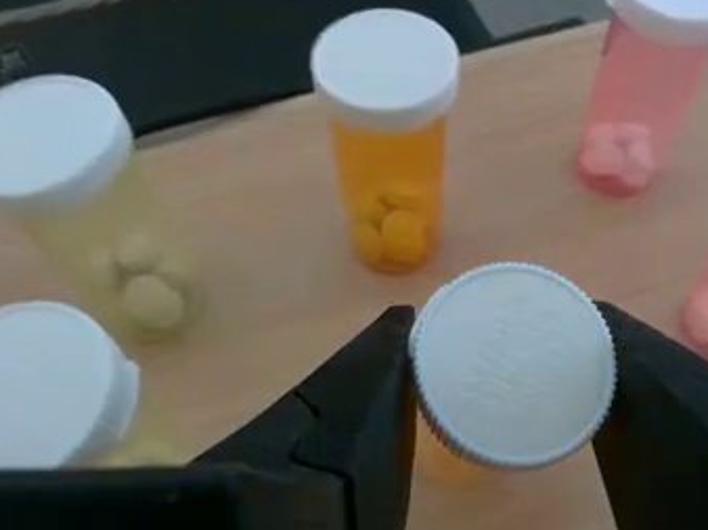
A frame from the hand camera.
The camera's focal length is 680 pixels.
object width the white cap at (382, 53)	1 inch
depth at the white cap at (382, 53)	5 inches
